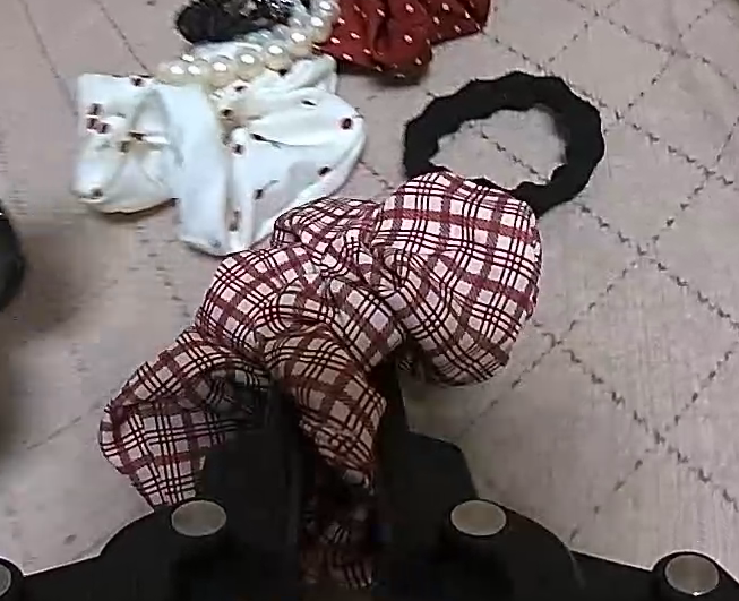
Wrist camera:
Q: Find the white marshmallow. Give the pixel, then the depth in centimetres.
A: not in view
